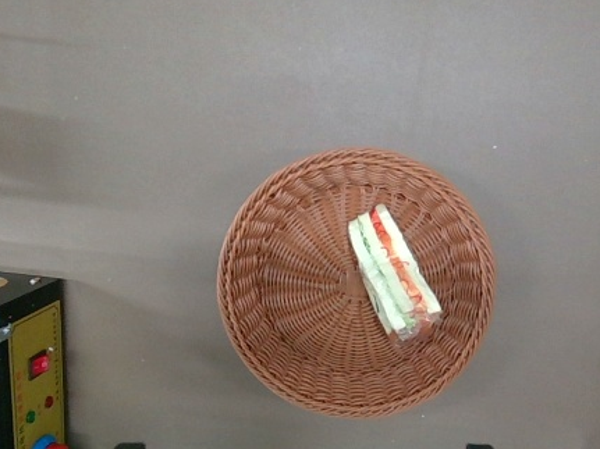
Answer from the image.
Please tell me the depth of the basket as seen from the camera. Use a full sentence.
The picture puts the basket at a depth of 62.4 cm.

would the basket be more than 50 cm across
No

